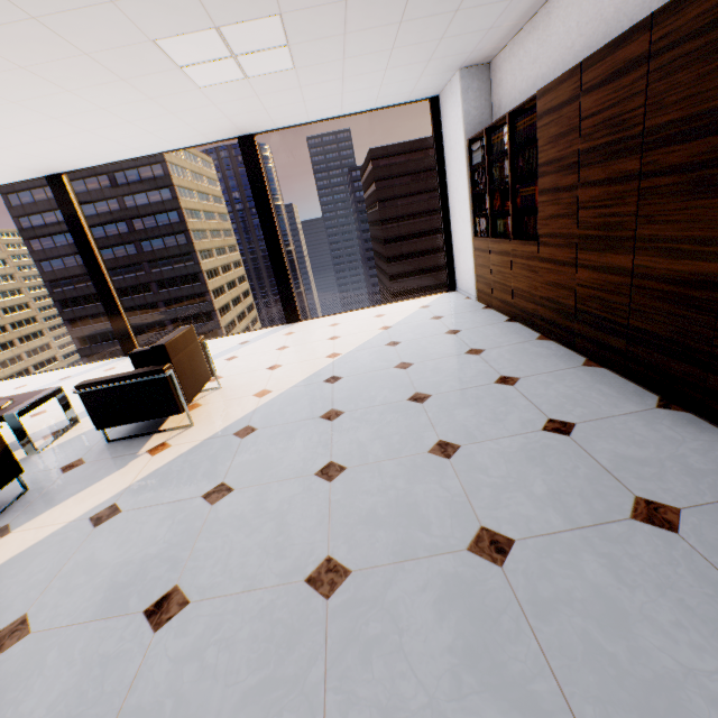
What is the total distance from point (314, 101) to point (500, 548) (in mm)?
5314

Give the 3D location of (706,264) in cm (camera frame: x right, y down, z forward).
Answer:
(185, -51, 192)

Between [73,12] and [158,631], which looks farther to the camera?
[73,12]

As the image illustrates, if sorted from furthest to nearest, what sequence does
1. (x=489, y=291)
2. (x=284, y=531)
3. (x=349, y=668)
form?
(x=489, y=291)
(x=284, y=531)
(x=349, y=668)

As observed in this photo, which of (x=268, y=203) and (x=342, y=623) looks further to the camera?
(x=268, y=203)

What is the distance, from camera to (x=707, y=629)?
3.89 feet

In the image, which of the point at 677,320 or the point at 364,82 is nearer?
the point at 677,320

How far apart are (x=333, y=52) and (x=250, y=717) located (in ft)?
15.5

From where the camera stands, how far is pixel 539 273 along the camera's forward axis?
11.8 feet

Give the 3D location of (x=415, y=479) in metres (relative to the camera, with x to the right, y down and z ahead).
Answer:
(0.33, 0.71, 2.11)

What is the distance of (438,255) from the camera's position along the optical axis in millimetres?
61312

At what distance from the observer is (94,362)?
6.53 metres

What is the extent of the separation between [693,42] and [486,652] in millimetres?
2888

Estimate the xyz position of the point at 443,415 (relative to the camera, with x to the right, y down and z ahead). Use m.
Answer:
(0.64, 0.43, 2.70)

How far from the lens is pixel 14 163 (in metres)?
4.70

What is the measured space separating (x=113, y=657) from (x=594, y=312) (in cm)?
359

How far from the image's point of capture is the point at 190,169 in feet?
213

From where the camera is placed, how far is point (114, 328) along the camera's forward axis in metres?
6.35

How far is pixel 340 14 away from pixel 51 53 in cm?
217

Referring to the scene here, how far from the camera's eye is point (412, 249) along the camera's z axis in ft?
199

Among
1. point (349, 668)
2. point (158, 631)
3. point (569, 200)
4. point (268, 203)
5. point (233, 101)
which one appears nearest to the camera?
point (349, 668)

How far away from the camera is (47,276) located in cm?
6072

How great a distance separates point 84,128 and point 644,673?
6110mm
